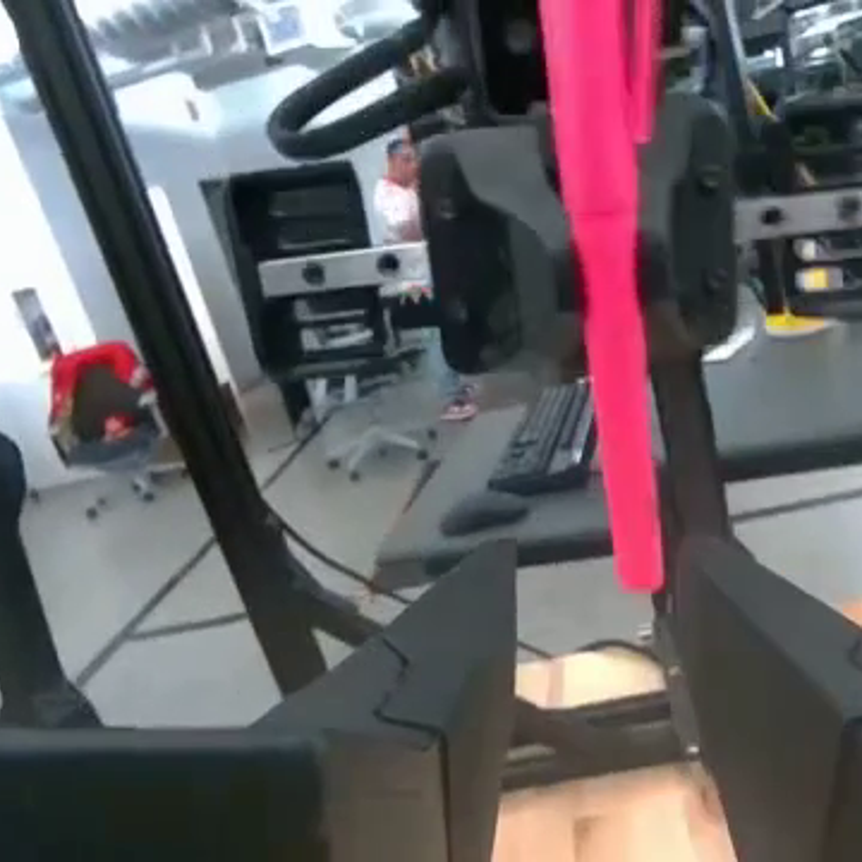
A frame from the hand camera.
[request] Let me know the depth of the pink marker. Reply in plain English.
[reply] Close to 11.7 cm.
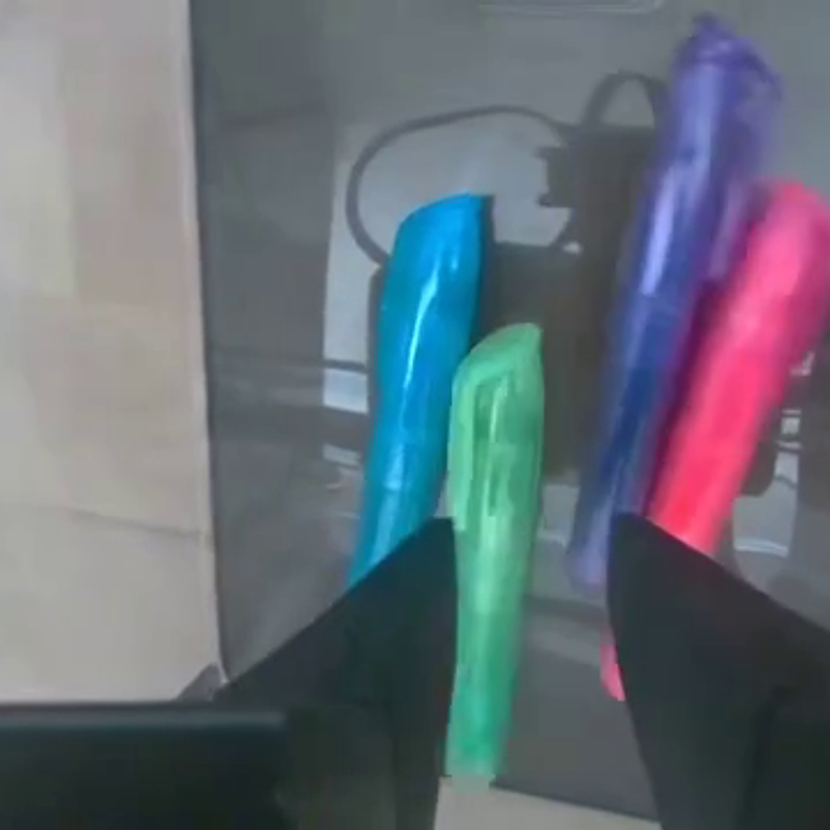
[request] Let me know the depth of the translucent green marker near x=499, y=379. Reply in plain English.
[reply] Close to 11.3 cm.
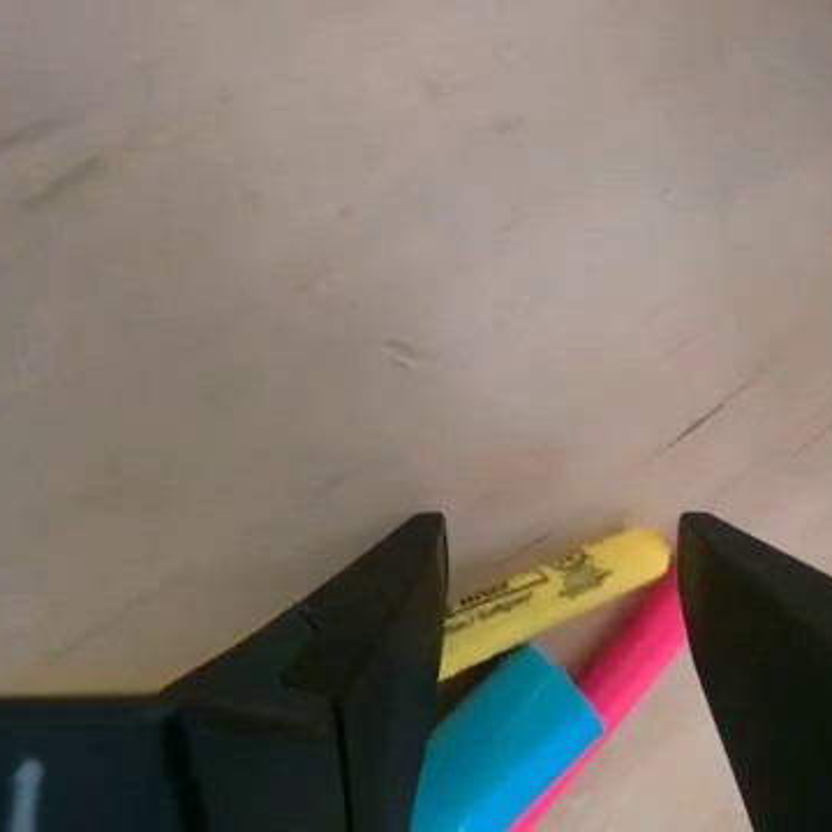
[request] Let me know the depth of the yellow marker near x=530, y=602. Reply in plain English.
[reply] Close to 10.8 cm.
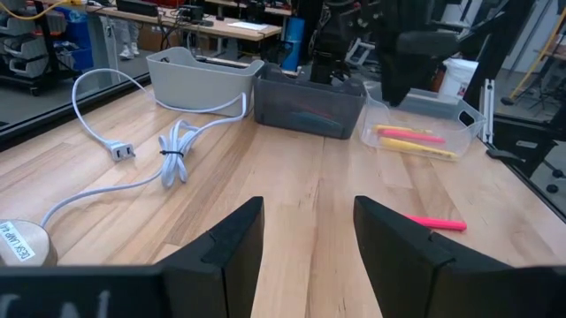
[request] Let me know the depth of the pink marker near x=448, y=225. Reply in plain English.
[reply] Close to 33.5 cm.
